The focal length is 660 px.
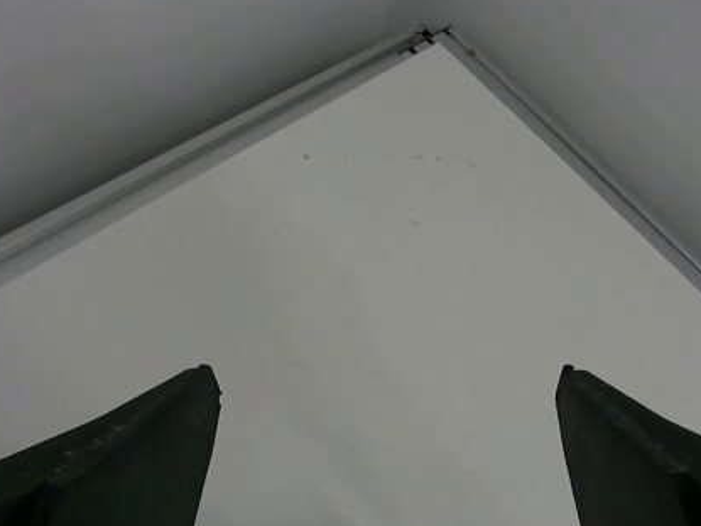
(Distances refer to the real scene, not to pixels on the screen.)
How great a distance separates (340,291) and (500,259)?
5.90 inches

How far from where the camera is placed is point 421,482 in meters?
0.434

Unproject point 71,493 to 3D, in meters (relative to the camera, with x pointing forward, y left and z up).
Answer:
(0.089, 0.037, -0.031)

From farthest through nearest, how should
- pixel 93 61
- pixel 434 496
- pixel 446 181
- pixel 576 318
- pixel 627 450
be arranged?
pixel 446 181
pixel 576 318
pixel 93 61
pixel 434 496
pixel 627 450

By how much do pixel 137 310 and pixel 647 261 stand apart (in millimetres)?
452

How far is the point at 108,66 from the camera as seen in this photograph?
1.701ft

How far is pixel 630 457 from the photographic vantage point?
0.319ft

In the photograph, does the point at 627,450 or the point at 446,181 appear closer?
the point at 627,450

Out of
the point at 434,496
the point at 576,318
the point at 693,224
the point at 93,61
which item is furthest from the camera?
the point at 693,224

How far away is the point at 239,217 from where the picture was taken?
0.504 m

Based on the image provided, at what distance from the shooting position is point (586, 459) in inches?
4.80

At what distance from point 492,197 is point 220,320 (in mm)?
272

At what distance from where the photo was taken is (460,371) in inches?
19.16

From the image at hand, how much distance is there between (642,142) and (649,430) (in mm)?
609

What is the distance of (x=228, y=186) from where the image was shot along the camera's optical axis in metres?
0.517

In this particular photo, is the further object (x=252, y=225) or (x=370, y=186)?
(x=370, y=186)

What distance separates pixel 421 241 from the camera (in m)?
0.542

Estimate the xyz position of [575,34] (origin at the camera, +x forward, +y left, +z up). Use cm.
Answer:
(63.4, -21.7, 22.0)

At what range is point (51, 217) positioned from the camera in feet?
1.579

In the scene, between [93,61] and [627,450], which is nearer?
[627,450]

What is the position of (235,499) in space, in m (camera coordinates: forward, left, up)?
(0.398, 0.069, -0.142)

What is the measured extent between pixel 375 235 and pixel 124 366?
0.696 feet

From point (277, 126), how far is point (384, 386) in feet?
0.786
